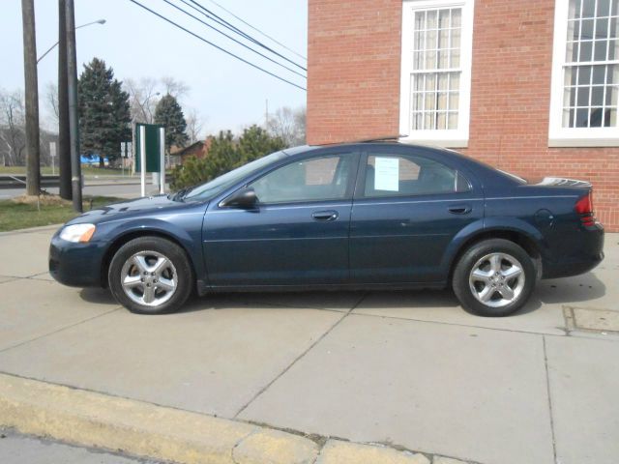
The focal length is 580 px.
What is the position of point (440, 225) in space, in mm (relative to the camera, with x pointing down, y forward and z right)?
(-55, 5062, 1151)

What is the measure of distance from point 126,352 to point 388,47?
769cm

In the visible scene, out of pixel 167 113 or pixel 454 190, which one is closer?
pixel 454 190

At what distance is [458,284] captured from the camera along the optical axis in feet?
16.8

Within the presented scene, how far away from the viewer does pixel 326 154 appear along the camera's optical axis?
17.6 ft

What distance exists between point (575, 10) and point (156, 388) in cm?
898

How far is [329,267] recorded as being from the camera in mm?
5133

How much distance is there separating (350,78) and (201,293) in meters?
6.49

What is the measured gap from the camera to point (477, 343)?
4.52 m

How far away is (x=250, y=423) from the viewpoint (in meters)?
3.30

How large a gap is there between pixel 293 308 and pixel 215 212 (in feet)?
3.89

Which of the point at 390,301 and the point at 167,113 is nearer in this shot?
the point at 390,301

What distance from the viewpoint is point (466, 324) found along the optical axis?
16.4 ft

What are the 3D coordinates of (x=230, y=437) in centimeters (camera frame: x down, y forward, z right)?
(113, 317, -43)

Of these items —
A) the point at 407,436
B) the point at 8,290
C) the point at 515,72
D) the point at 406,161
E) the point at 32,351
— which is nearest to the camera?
the point at 407,436

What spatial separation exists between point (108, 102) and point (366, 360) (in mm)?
63256

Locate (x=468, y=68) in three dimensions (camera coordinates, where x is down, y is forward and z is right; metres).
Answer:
(-2.81, 9.88, 2.73)

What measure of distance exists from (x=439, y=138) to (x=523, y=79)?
1.65 meters

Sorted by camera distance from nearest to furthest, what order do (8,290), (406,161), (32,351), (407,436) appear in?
(407,436), (32,351), (406,161), (8,290)

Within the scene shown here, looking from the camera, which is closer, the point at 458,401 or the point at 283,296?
the point at 458,401

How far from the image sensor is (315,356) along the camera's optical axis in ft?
14.1

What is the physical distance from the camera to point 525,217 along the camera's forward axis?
199 inches

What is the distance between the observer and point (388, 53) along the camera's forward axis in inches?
403
